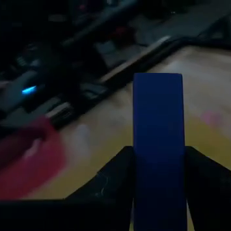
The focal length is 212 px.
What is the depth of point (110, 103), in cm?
56.8
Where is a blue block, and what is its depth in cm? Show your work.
Location: (157, 156)
Endpoints: (134, 153), (183, 153)
Size in the image = 183 - 134 = 49 px
Real size: about 2.2 cm
Depth = focal length * real size / size in the image = 212 * 2.2 / 49 = 9.5 cm
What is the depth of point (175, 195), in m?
0.092
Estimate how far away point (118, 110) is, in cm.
52.2
